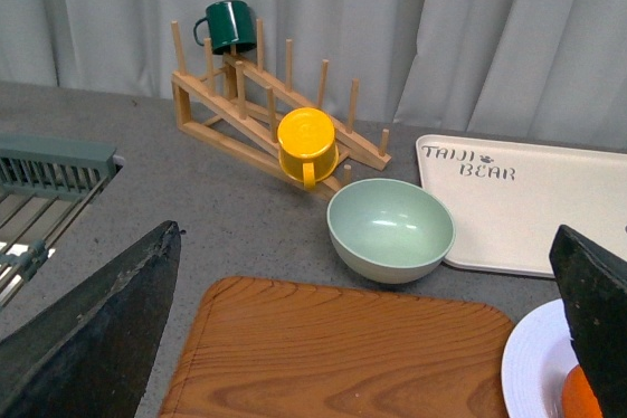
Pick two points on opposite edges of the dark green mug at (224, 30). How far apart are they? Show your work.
Real span: about 7.7 cm
Edges: (223, 1), (226, 53)
Span in the image = sqrt((226 - 223)^2 + (53 - 1)^2) = 52 px
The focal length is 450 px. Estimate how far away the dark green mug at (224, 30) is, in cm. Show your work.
Distance from the camera = focal length * real span / span in the image = 450 * 7.7 / 52 = 66.6 cm
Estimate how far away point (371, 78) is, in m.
0.727
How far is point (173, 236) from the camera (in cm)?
9.6
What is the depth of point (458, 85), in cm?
73.1
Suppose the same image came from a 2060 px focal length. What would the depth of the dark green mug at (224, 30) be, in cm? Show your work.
Distance from the camera = focal length * real span / span in the image = 2060 * 7.7 / 52 = 305.0 cm
